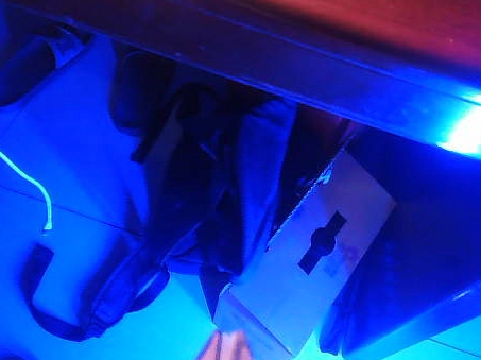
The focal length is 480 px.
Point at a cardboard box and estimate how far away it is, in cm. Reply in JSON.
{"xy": [279, 306], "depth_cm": 72.9}
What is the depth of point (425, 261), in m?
0.598
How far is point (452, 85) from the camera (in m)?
0.227
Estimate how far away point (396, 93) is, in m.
0.242
